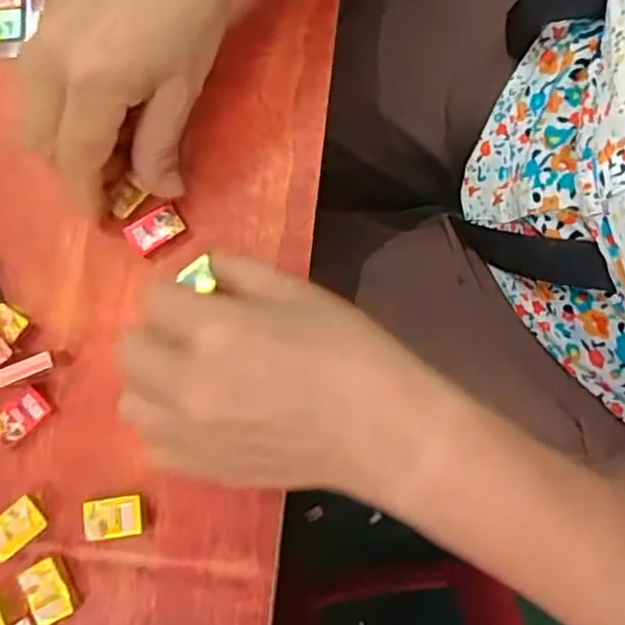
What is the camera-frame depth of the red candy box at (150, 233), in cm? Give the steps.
Edges: (129, 244), (178, 212)
Actual size across the line of sight ≈ 2.8 cm
Size in pixels = √((178 − 129)² + (244 − 212)²) = 59 px
Focal length ≈ 620 px
Depth = focal length × actual size / size in pixels = 620 × 2.8 / 59 = 29.4 cm
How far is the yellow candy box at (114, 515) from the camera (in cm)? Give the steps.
Edges: (82, 518), (145, 518)
Actual size across the line of sight ≈ 2.8 cm
Size in pixels = 145 − 82 = 63 px
Depth = focal length × actual size / size in pixels = 620 × 2.8 / 63 = 27.6 cm
